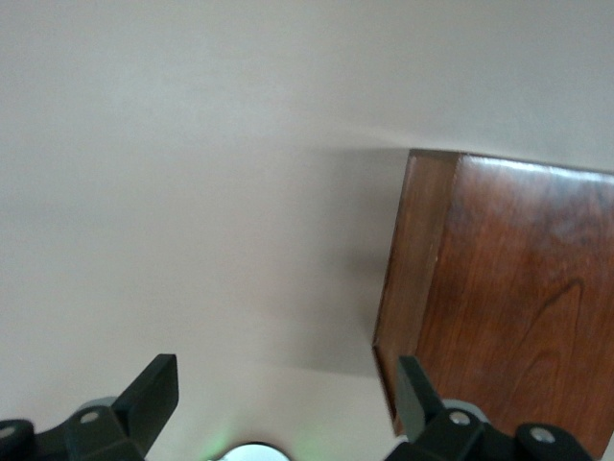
**Question:** Find the depth of the box seen at [507, 288]. I need it in cm. Reply in plain English.
**Answer:** The depth at the box seen at [507, 288] is 40.4 centimetres.

**Question:** Using depth, how far is the spot at pixel [318, 99] from the box seen at [507, 288] (cm)? Reply in plain English.
**Answer:** The direct distance between the spot at pixel [318, 99] and the box seen at [507, 288] works out to 37.1 centimetres.

**Question:** How far do you reckon the spot at pixel [420, 309] is from the spot at pixel [544, 39] (cm)? Reply in plain English.
**Answer:** Going straight from the spot at pixel [420, 309] to the spot at pixel [544, 39] covers 44.3 centimetres.

**Question:** Depth reading at the spot at pixel [72, 192] (cm)? Reply in plain English.
**Answer:** Looking through the camera, the spot at pixel [72, 192] is about 60.6 centimetres away.

**Question:** More than 76 centimetres between the camera and the spot at pixel [420, 309]? True or false?
**Answer:** false

**Question:** What distance is the spot at pixel [544, 39] from the camera at (cm)? Reply in plain English.
**Answer:** From the viewpoint of this photo, the spot at pixel [544, 39] is 53.8 centimetres away.

**Question:** Compute the depth of the spot at pixel [379, 320] in camera coordinates. I need it in cm. Reply in plain English.
**Answer:** Along the camera's viewing axis, the spot at pixel [379, 320] is 63.0 centimetres out.

**Question:** Compute the norm of the vector from the spot at pixel [475, 285] to the spot at pixel [379, 320]. I need it in cm. Reply in plain English.
**Answer:** In the real scene, the spot at pixel [475, 285] and the spot at pixel [379, 320] are separated by 25.1 centimetres, point to point.

